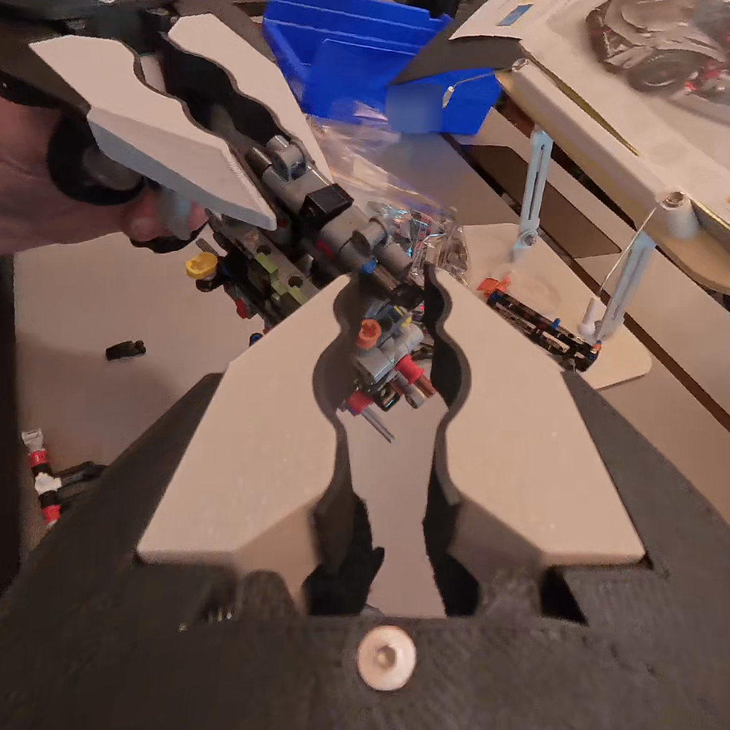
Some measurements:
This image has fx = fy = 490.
What is the Euclidean distance between point (x=47, y=320) and point (x=718, y=246), in cm?
41.9 cm.
Hey, which is nearer the camera, point (x=47, y=320) or point (x=356, y=291)?
Point (x=356, y=291).
What's the as-the-crow-flies distance from point (x=281, y=356) to point (x=498, y=64), in cm?
42.6 cm.
What's the camera's distance to point (x=530, y=241), in cm?
50.1 cm.
How far does point (x=498, y=64) lie from the point of view of this shot, in cm?
40.2 cm.
Distance between point (x=356, y=291) and point (x=530, y=241) please
Give it in cm.
43.3 cm.
How much depth separates point (x=281, y=356) from point (x=214, y=185), in cm?
4.4 cm.
is point (x=718, y=246) further away than 11 cm from cam
Yes or no?
Yes.
